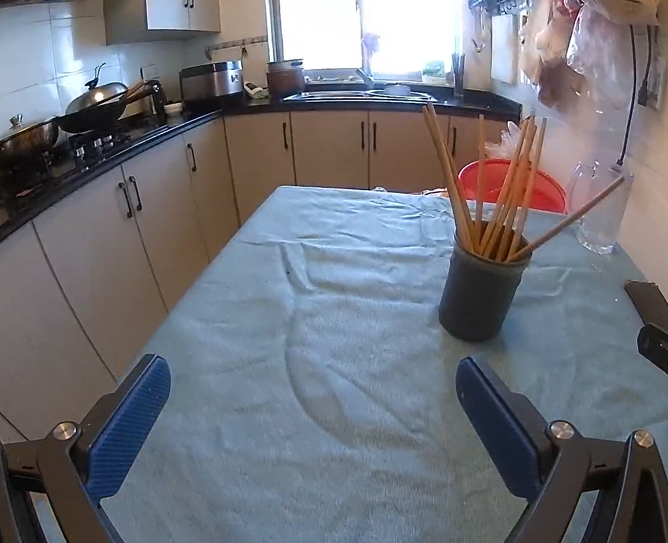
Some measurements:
Distance of the point at x=171, y=28 relative to the dark grey utensil cup at x=480, y=291? I need it in cm. Tell me briefly.
Answer: Around 178.8 centimetres, point to point.
Would you say the point at x=376, y=124 or the point at x=210, y=477 is farther from the camera? Answer in a sentence.
Answer: I think the point at x=376, y=124.
